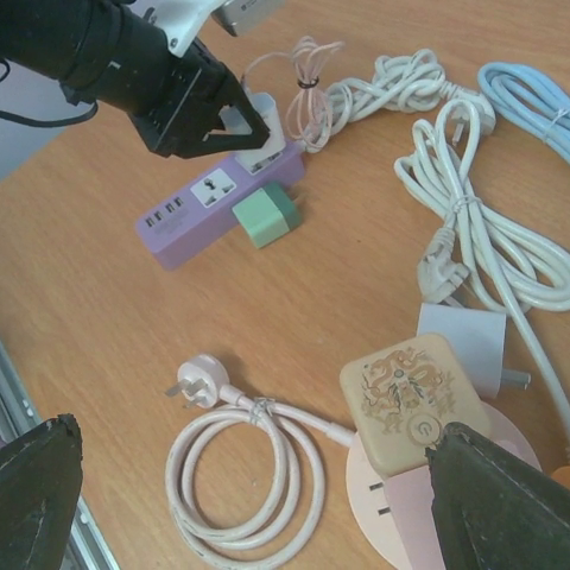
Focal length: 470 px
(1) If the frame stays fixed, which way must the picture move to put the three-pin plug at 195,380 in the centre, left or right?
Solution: right
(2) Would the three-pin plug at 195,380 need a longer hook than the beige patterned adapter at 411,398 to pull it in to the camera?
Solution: yes
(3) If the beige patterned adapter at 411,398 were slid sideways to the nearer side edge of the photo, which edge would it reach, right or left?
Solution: right
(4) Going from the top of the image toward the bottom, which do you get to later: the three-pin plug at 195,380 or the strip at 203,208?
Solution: the three-pin plug
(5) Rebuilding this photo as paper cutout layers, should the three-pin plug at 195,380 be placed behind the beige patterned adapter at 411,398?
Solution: yes
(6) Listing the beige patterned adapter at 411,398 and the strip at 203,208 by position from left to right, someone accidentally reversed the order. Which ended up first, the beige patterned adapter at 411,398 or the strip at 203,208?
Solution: the beige patterned adapter
